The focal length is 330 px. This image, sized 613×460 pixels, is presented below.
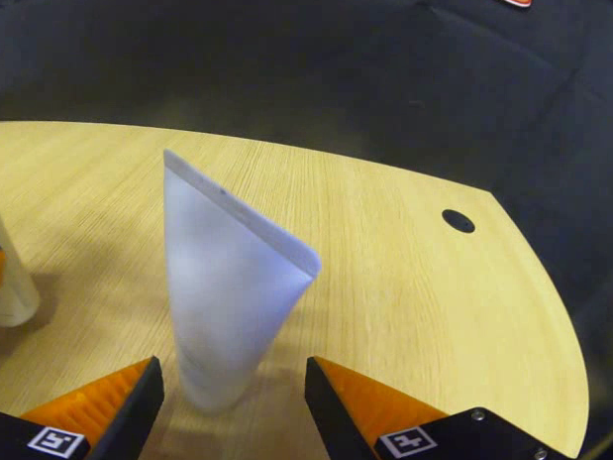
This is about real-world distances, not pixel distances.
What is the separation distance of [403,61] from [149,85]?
383mm

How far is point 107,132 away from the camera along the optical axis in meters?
0.438

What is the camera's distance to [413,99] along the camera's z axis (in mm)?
409

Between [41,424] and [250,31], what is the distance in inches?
18.46

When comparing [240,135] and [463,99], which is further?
[240,135]

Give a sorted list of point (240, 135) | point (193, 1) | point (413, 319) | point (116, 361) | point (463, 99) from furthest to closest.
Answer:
point (240, 135), point (463, 99), point (193, 1), point (413, 319), point (116, 361)

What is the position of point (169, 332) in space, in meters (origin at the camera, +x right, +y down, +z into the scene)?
(-0.095, 0.085, 0.203)

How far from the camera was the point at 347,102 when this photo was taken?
16.76 inches

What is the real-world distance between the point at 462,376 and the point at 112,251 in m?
0.338

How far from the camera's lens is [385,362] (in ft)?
0.729

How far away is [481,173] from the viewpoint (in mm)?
496

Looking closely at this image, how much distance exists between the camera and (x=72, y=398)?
0.268 ft

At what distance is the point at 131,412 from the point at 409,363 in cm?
20.6

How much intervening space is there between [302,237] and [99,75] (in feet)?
1.445

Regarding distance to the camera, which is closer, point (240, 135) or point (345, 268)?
point (345, 268)

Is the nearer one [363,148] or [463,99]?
[463,99]

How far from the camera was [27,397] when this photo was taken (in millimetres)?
117

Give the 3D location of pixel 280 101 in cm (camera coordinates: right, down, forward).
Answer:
(-2.9, -21.2, 43.1)

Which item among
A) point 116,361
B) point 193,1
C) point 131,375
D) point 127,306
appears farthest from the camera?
point 193,1

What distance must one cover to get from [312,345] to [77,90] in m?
0.571

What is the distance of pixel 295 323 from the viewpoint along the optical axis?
23.5cm

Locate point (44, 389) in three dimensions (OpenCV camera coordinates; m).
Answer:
(-0.163, 0.124, 0.129)

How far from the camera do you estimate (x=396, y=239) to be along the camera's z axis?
35.2 cm
